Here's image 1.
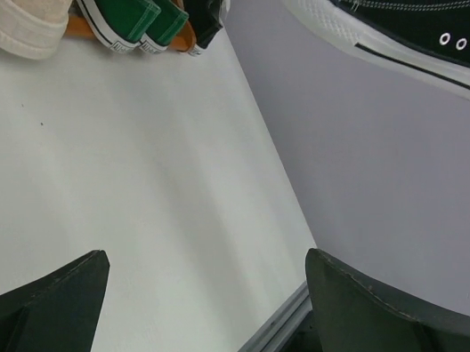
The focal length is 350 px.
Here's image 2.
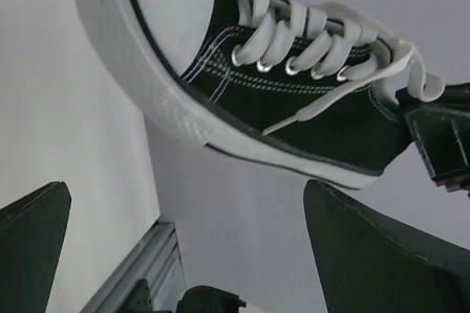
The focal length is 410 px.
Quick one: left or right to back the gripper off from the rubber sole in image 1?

left

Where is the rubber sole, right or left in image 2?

left

